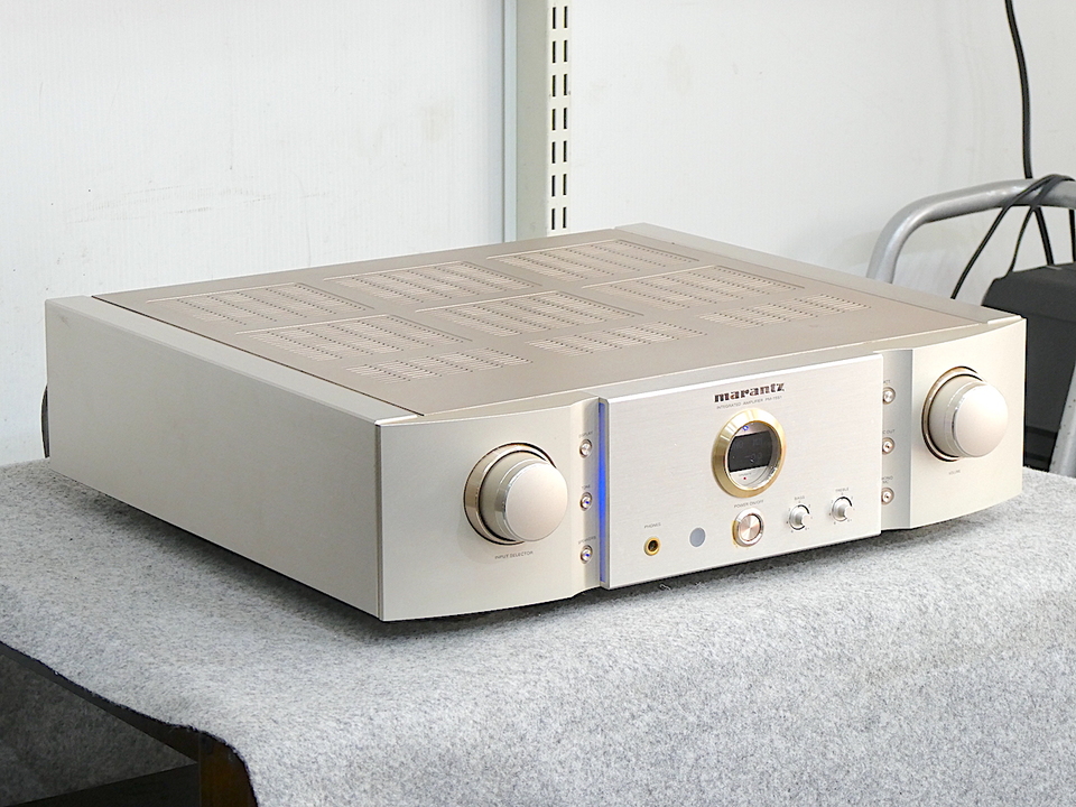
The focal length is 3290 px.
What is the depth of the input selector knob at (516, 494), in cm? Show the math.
Opposite edges: (464, 494), (567, 494)
True size ≈ 5.3 cm
Apparent size = 567 − 464 = 103 px
Distance = focal length × true size ÷ apparent size = 3290 × 5.3 ÷ 103 = 169.3 cm
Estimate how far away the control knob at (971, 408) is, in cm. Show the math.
Opposite edges: (955, 369), (955, 458)
True size ≈ 5.0 cm
Apparent size = 458 − 369 = 89 px
Distance = focal length × true size ÷ apparent size = 3290 × 5.0 ÷ 89 = 184.8 cm
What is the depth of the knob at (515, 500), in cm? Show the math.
Opposite edges: (464, 493), (568, 493)
True size ≈ 5.3 cm
Apparent size = 568 − 464 = 104 px
Distance = focal length × true size ÷ apparent size = 3290 × 5.3 ÷ 104 = 167.7 cm
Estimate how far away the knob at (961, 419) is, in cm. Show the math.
Opposite edges: (956, 369), (956, 458)
True size ≈ 5.0 cm
Apparent size = 458 − 369 = 89 px
Distance = focal length × true size ÷ apparent size = 3290 × 5.0 ÷ 89 = 184.8 cm
